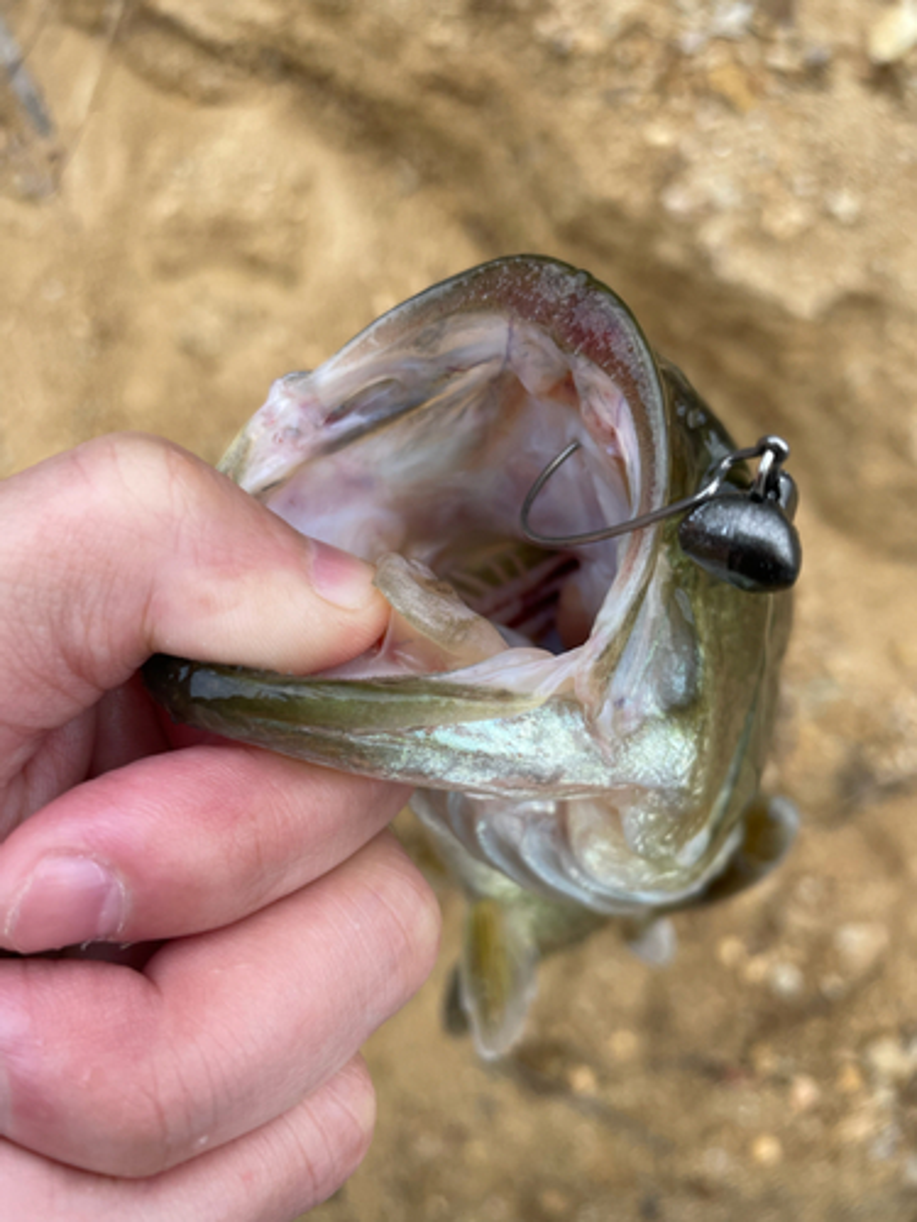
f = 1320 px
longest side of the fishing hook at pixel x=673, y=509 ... 3.4 centimeters
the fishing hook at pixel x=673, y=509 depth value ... 16.3 centimeters
